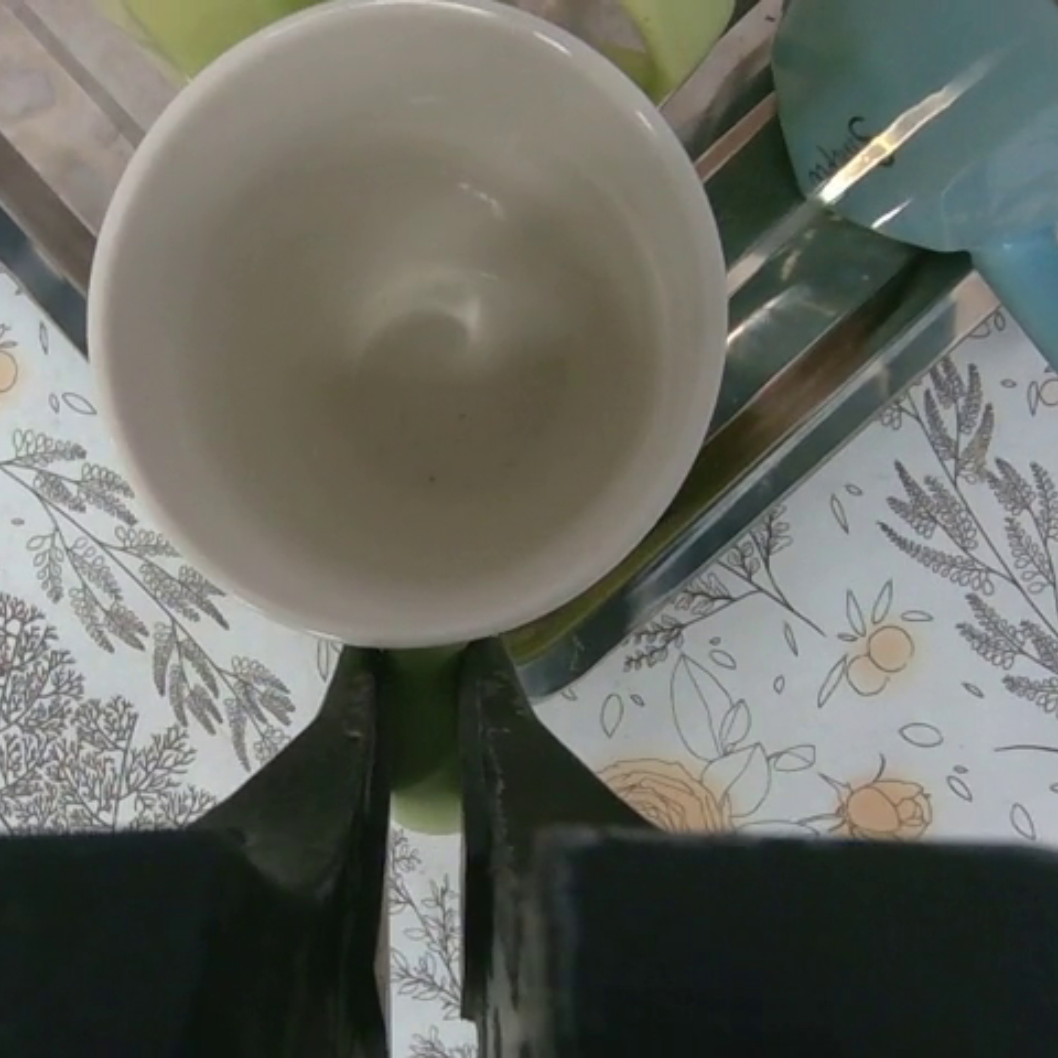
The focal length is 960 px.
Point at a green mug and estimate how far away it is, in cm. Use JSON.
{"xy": [408, 309], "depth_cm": 15.6}
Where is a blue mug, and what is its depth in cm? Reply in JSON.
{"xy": [1037, 199], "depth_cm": 14.2}
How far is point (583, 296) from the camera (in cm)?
13.9
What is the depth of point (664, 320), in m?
0.121
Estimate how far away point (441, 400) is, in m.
0.158
